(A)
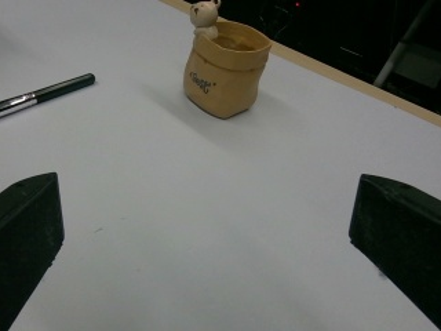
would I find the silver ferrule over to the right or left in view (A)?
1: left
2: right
1
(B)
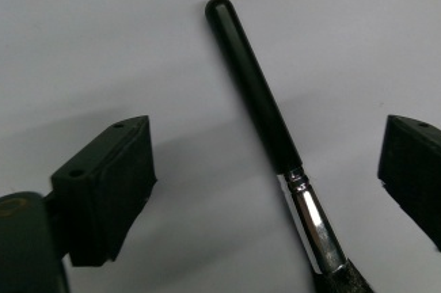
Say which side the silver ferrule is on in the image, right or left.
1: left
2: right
2
